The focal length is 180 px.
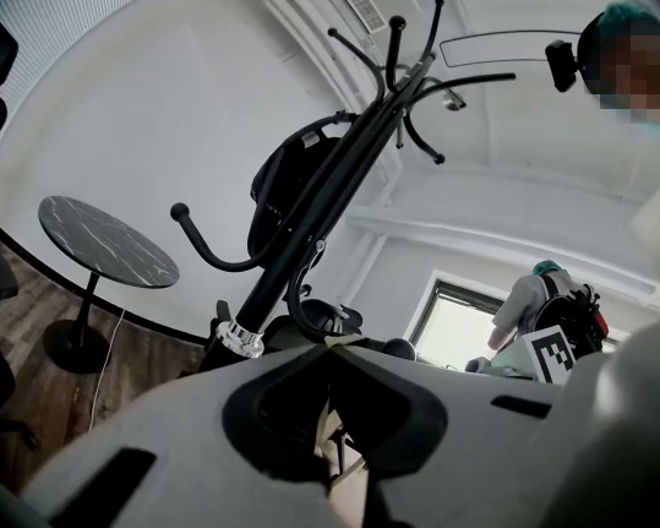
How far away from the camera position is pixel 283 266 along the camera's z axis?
0.583 feet

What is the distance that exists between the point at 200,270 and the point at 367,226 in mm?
1768

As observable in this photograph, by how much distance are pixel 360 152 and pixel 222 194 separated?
1424 mm

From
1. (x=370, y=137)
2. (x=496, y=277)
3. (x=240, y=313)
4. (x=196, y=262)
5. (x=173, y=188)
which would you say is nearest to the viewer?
(x=240, y=313)

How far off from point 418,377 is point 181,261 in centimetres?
159.2

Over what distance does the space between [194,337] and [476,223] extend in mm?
2595

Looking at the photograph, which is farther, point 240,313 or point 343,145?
point 343,145

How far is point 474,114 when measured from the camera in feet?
4.379

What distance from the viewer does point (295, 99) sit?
139.7cm

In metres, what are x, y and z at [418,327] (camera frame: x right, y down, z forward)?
(0.944, 0.690, 1.838)

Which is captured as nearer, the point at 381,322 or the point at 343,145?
the point at 343,145

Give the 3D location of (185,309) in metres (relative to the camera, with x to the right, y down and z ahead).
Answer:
(-1.169, 0.382, 1.255)

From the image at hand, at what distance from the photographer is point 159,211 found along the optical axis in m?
0.976

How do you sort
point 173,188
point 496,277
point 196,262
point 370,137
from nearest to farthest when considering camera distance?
point 370,137 < point 173,188 < point 196,262 < point 496,277

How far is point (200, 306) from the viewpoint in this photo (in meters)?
1.336

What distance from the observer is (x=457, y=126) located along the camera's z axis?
5.176ft

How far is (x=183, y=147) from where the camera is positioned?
3.133 feet

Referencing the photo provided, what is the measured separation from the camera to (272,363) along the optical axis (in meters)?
0.085

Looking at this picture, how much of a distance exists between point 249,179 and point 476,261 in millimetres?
2266

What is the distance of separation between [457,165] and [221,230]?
9.277ft

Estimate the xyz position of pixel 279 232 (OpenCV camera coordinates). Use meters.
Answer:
(-0.052, -0.033, 0.185)

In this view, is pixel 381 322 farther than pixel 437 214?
Yes

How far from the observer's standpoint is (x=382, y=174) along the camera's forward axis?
7.041ft
